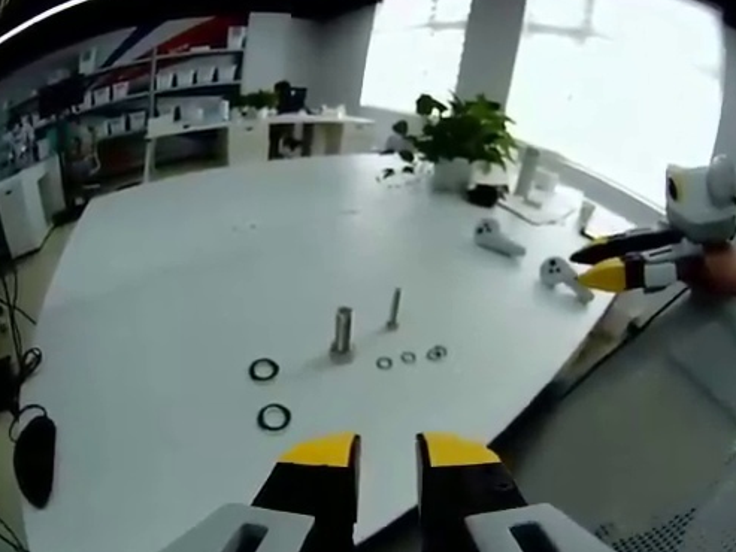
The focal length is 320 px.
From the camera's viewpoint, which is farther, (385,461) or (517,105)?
(517,105)

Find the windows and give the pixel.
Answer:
(602,63)

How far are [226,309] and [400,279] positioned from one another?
11.39 inches

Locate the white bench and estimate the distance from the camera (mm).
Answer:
[215,273], 503 mm

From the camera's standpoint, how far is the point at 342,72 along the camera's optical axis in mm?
4349

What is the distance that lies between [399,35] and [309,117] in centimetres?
171.6

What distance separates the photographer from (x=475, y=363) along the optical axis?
38.9 centimetres

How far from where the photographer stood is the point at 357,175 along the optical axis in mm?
1114

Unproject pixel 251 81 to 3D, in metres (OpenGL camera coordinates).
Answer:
(-2.119, 3.526, -4.666)

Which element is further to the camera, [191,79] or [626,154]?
[191,79]

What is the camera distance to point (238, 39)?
4.126 m

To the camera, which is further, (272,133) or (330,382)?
(272,133)

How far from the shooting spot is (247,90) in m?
4.722

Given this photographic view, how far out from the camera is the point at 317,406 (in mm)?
315

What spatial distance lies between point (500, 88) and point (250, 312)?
2.880 m

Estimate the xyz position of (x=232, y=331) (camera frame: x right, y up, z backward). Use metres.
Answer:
(-0.183, -0.073, -0.394)

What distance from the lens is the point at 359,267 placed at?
56.2cm

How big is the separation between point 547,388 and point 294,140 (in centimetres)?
445.1

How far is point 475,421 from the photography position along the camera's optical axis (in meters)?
0.312
